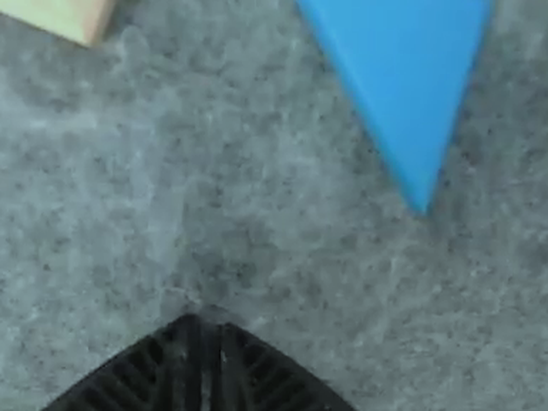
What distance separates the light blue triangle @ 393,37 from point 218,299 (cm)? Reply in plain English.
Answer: The light blue triangle @ 393,37 and point 218,299 sit about 5.3 centimeters from each other.
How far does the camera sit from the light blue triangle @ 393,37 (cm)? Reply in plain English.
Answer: The z-distance from the camera to the light blue triangle @ 393,37 is 9.9 centimeters.
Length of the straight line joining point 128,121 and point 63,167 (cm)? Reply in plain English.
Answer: Going straight from point 128,121 to point 63,167 covers 1.4 centimeters.
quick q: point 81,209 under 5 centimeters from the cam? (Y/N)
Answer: N
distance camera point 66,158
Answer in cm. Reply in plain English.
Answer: The distance from the camera to point 66,158 is 10.7 centimeters.
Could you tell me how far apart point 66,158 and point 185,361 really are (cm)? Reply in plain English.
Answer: The real-world distance between point 66,158 and point 185,361 is approximately 3.9 centimeters.
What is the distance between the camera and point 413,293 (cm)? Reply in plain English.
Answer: Seen from the camera, point 413,293 lies at a depth of 11.9 centimeters.
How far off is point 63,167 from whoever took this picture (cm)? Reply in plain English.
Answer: In camera coordinates, point 63,167 has a depth of 10.7 centimeters.
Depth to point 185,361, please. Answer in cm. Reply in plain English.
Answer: Looking through the camera, point 185,361 is about 10.6 centimeters away.
